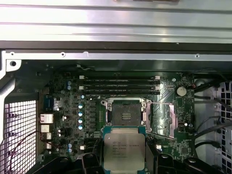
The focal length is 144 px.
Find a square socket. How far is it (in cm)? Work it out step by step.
Pixel: (125, 115)
Edge pixels: (112, 114), (141, 114)
Size in the image = 141 - 112 = 29 px
Actual size: about 5.9 cm
Distance from the camera = focal length * actual size / size in the image = 144 * 5.9 / 29 = 29.3 cm
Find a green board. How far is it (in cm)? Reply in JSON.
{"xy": [65, 120], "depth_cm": 29.0}
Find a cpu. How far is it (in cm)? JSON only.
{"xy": [124, 150], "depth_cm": 14.8}
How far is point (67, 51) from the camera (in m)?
0.144
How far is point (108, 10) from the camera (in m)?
0.318
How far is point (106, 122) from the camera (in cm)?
28.9
